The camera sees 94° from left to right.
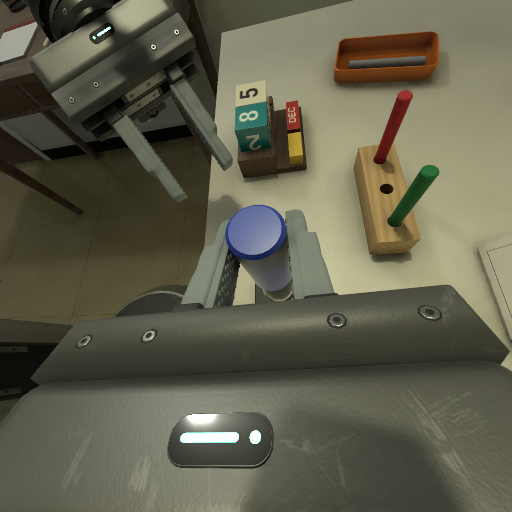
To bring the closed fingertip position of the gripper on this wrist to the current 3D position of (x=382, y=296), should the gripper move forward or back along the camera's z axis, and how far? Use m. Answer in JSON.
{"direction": "back", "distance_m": 0.090}

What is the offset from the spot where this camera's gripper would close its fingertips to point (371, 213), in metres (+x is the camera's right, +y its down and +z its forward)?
(0.134, -0.033, 0.133)

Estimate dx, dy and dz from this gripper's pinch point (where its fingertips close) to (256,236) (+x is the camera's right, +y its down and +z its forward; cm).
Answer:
(-0.4, 0.8, -4.0)

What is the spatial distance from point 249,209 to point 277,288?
0.223 feet

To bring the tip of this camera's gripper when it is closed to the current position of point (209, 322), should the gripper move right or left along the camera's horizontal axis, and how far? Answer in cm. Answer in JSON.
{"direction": "left", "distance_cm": 1.7}

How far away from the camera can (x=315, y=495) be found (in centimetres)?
3.4

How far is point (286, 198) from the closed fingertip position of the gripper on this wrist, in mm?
222

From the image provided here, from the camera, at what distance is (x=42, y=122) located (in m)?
1.491

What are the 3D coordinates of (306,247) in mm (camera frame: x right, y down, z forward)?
(23, -4, 107)

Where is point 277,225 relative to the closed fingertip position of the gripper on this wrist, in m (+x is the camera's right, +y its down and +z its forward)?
(0.006, 0.003, -0.040)

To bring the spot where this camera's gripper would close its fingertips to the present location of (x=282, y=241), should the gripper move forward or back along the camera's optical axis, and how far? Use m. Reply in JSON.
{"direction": "back", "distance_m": 0.041}

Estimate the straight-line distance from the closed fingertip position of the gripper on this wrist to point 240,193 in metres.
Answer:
0.242

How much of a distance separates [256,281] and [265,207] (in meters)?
0.055

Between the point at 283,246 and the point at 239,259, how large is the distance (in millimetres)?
22

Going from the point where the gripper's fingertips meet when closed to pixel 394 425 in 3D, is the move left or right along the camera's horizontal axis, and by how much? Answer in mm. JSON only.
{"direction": "right", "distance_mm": 18}

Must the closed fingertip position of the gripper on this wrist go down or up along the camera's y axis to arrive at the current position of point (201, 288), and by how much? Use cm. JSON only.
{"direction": "down", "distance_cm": 3.1}

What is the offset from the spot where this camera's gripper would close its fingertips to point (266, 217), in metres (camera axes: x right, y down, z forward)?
(0.000, -0.001, -0.037)

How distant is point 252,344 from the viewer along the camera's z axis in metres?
0.057

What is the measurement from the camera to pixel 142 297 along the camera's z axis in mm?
938

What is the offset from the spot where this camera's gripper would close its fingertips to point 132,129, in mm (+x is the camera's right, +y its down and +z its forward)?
(-104, -84, 39)
